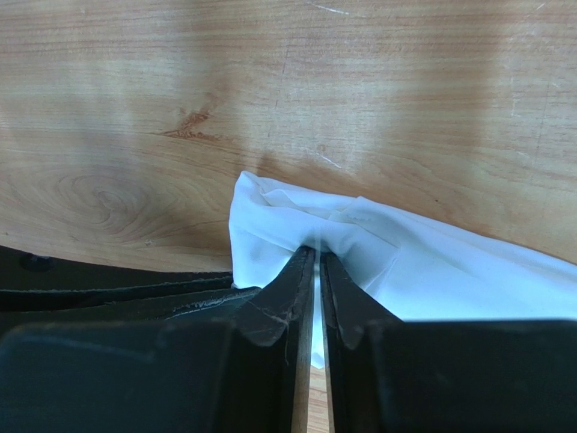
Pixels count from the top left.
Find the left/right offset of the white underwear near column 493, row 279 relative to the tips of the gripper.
right 2.4 in
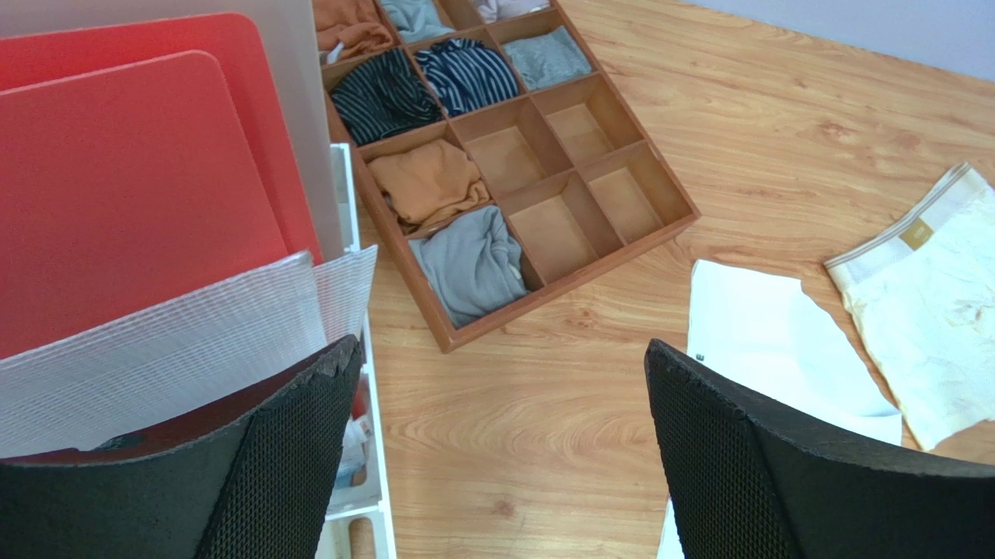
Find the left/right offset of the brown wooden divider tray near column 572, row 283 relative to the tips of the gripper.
right 2.2 in
